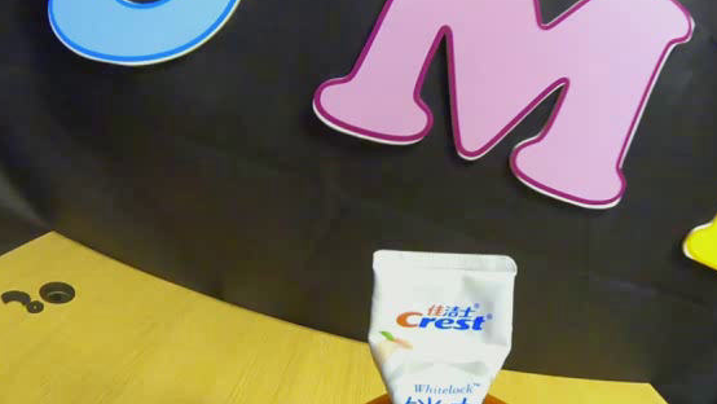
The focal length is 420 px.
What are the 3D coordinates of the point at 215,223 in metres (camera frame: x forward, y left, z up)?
(0.486, 0.176, -0.027)

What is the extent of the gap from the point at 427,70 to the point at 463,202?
16.5 centimetres

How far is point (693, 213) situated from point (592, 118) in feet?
0.696

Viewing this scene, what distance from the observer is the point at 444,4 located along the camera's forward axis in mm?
358

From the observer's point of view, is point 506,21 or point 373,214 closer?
point 506,21

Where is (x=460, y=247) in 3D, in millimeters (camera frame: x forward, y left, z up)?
(460, -115, -60)

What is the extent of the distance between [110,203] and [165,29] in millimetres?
266

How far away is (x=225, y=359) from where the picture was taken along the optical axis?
440mm

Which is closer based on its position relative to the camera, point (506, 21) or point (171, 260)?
point (506, 21)

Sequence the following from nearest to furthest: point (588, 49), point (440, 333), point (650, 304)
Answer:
1. point (440, 333)
2. point (588, 49)
3. point (650, 304)

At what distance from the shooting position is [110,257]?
0.544 metres

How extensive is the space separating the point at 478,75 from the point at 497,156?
0.098 meters

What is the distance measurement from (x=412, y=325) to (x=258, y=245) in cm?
39.6

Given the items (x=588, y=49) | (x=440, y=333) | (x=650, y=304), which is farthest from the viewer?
(x=650, y=304)

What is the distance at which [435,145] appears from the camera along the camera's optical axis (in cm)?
41.6

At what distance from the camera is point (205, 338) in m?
0.465

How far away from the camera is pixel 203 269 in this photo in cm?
52.2

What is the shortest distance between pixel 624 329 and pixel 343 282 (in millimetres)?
411

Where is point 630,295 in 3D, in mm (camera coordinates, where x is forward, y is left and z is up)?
(458, -364, -144)

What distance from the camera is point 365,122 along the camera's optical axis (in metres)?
0.412

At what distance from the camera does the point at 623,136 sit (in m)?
0.382

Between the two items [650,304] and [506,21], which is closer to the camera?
[506,21]

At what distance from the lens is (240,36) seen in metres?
0.388
